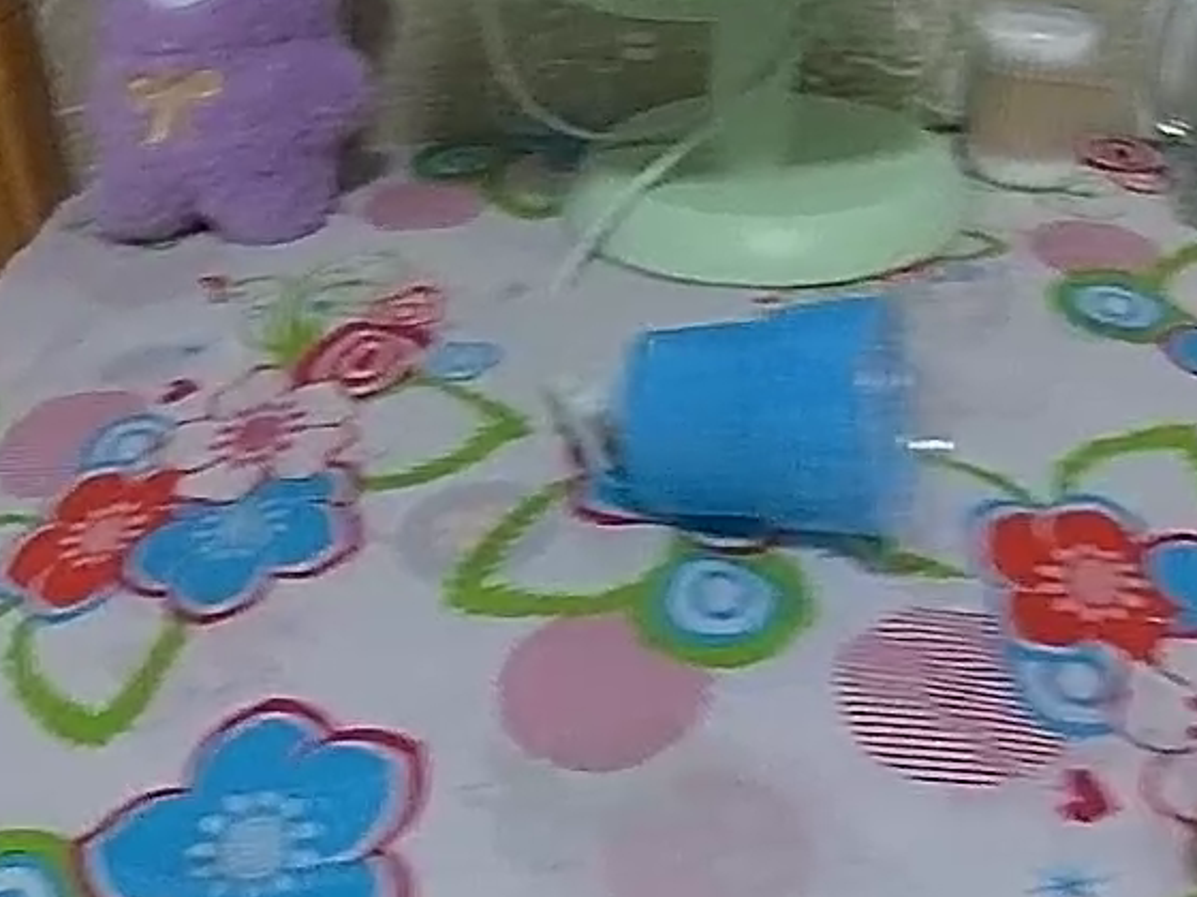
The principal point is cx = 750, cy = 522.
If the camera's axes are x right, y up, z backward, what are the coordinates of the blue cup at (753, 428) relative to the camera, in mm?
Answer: (-4, 40, -342)
